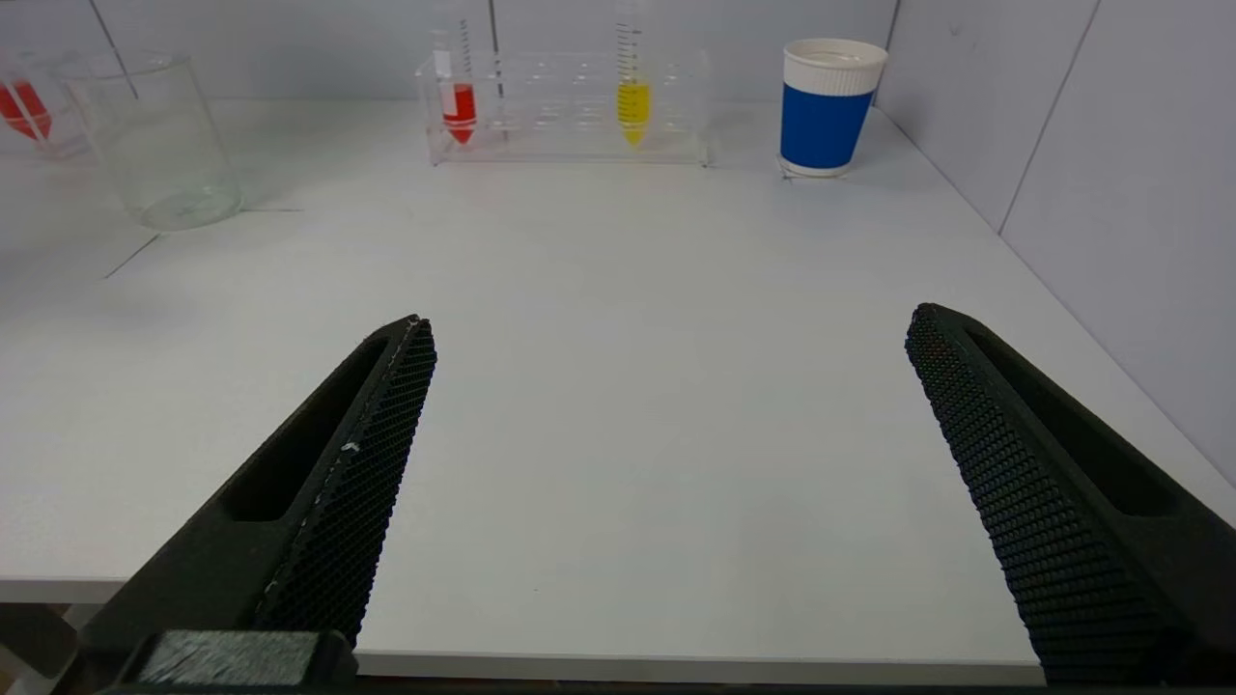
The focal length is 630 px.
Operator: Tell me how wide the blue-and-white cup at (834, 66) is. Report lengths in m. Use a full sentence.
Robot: The true width of the blue-and-white cup at (834, 66) is 0.064 meters.
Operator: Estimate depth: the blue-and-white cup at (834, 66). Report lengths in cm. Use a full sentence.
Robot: The depth of the blue-and-white cup at (834, 66) is 45.5 centimeters.
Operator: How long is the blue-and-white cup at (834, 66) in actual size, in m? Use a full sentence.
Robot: Tip to tip, the blue-and-white cup at (834, 66) measures about 0.109 meters.
